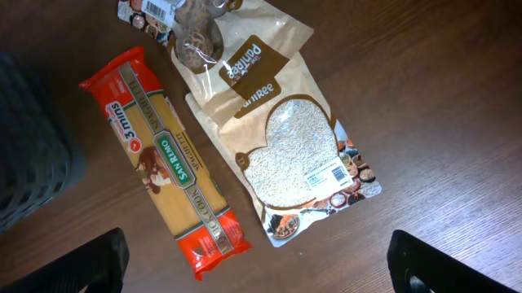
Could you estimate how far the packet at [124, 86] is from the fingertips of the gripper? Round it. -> ~32 cm.
